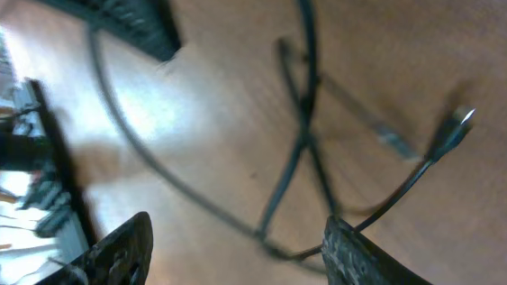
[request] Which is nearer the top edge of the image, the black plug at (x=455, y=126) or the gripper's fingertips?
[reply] the black plug at (x=455, y=126)
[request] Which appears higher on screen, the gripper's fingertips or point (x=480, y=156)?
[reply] point (x=480, y=156)
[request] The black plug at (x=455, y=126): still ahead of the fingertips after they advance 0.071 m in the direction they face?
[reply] yes
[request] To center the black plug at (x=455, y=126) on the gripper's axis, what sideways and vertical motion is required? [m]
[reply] right 0.184 m; down 0.035 m
